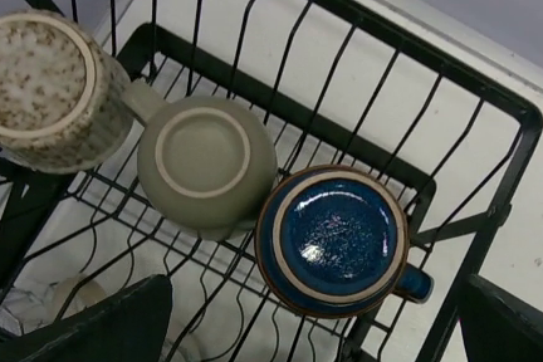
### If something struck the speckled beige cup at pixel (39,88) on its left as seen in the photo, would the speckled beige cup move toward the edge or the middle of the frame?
the middle

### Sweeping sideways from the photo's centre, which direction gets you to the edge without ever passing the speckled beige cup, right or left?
right

